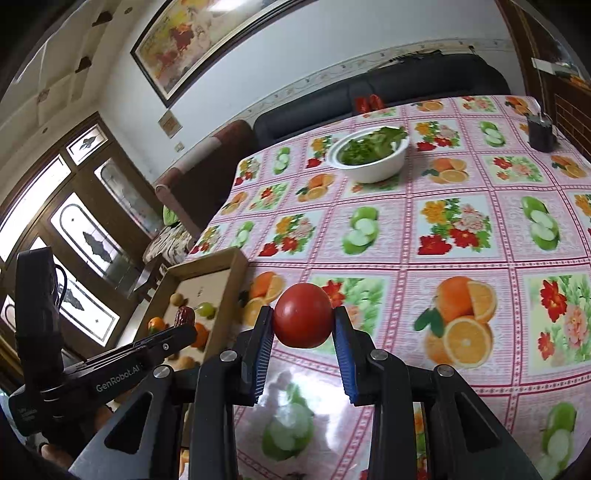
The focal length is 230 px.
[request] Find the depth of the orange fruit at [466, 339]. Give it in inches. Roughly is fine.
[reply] 6 inches.
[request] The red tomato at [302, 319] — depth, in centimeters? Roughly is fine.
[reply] 10 centimeters.
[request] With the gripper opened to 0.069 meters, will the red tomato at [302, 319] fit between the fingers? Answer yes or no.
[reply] Yes.
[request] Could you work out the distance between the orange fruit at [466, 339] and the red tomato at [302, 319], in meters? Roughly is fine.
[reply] 0.15 meters.
